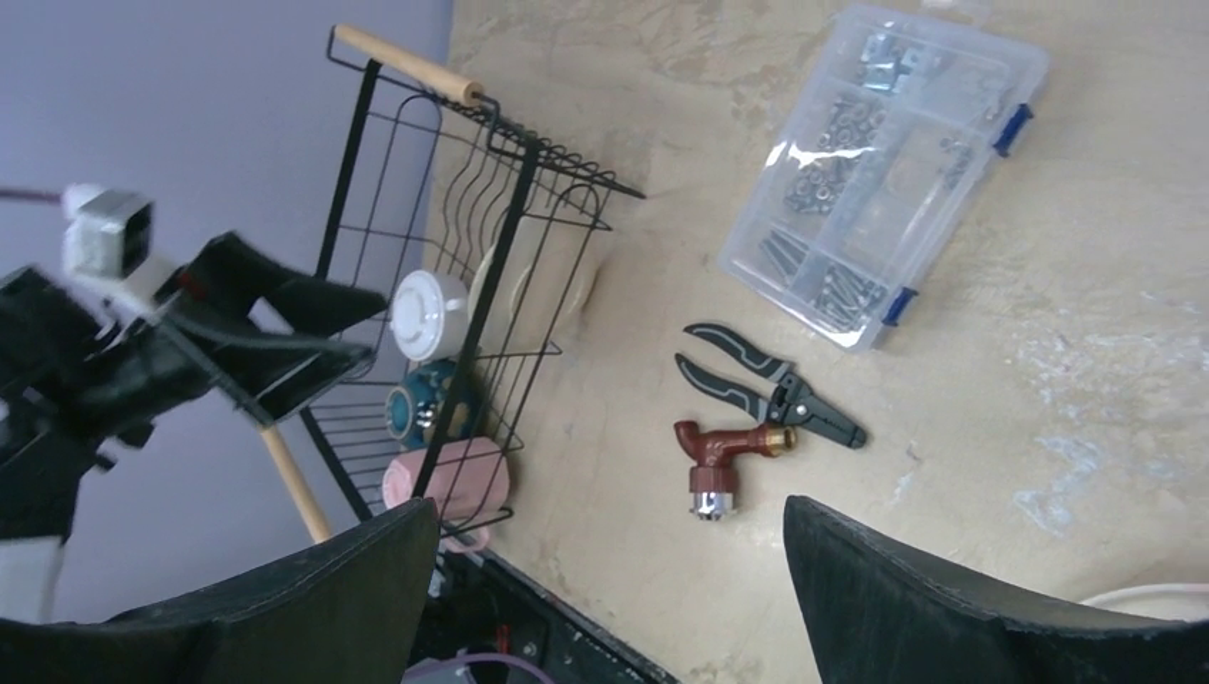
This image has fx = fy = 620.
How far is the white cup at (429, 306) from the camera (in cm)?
73.3
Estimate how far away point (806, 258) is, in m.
0.449
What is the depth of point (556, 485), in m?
0.663
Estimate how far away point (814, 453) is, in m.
0.467
